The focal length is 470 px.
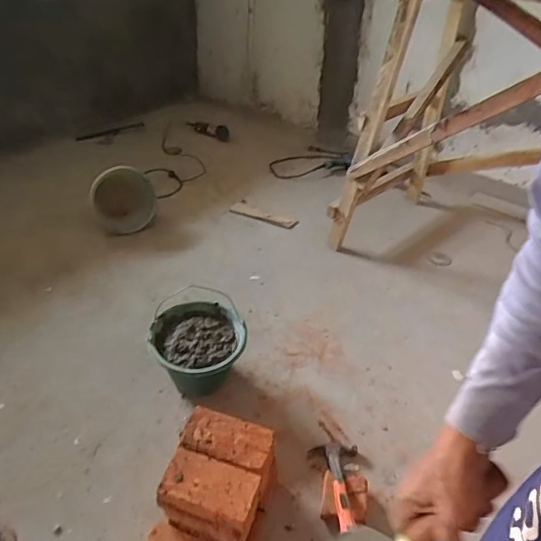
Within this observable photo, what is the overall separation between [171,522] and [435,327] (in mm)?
987

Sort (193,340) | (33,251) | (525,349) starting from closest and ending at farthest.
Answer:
(525,349) < (193,340) < (33,251)

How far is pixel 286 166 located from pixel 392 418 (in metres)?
1.452

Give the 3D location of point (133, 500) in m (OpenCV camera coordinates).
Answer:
(-0.314, 0.526, 1.069)

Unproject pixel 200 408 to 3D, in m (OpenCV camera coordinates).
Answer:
(-0.155, 0.305, 1.029)

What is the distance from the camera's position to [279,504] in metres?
1.073

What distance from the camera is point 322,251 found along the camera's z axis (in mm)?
1828

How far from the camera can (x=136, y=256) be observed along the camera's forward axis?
5.801 feet

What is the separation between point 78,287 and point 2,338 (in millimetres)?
278

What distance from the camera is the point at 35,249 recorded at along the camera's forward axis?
167.5cm

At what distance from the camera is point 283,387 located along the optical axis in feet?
4.351

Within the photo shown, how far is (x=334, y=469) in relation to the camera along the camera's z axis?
111.2 centimetres

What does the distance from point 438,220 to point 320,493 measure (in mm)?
1367

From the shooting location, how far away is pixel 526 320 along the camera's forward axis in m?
0.395

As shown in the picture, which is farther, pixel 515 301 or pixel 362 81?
pixel 362 81

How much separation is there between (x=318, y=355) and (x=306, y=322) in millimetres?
147

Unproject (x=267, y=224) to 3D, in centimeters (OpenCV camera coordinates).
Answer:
(-1.3, -19.0, 193.7)

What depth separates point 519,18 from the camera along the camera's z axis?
1553 millimetres

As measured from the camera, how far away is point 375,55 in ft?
8.217

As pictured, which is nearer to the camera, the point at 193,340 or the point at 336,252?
the point at 193,340

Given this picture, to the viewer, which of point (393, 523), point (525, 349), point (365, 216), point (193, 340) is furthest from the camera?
point (365, 216)

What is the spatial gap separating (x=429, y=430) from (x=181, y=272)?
0.954m

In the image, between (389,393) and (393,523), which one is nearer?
(393,523)
